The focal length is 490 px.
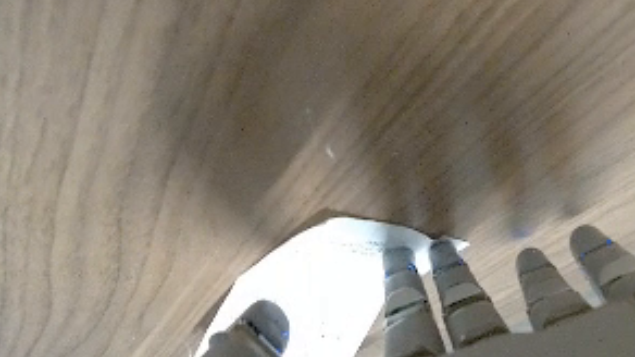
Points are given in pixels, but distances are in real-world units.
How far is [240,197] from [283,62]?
0.184 ft

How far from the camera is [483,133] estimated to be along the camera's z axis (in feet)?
0.450

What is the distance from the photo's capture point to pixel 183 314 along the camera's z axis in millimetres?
239

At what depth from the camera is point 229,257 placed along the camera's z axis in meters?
0.193

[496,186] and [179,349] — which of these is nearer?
[496,186]

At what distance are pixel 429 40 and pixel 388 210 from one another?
0.073 meters

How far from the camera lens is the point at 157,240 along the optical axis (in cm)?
17.8

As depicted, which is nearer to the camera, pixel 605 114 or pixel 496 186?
pixel 605 114

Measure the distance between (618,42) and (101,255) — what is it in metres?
0.174

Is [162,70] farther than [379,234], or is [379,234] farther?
[379,234]

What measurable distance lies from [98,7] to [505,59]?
86 mm

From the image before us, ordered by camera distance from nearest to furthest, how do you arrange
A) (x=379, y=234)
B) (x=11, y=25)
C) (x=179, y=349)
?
(x=11, y=25), (x=379, y=234), (x=179, y=349)

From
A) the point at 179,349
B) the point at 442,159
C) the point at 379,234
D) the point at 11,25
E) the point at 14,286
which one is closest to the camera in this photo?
the point at 11,25

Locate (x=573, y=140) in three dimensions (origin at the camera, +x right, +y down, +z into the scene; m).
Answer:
(0.081, -0.011, 0.142)

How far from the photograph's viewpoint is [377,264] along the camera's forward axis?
0.176 metres

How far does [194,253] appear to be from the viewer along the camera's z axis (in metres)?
0.189

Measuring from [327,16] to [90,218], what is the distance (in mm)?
102

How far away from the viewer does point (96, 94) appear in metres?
0.121

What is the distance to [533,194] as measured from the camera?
16.8cm

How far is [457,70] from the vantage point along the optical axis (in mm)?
117

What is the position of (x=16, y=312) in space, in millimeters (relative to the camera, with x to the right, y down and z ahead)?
(-119, 51, 222)

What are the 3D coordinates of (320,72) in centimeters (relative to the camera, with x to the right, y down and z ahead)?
(0.2, -2.2, 11.6)

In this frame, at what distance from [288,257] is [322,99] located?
0.069 meters
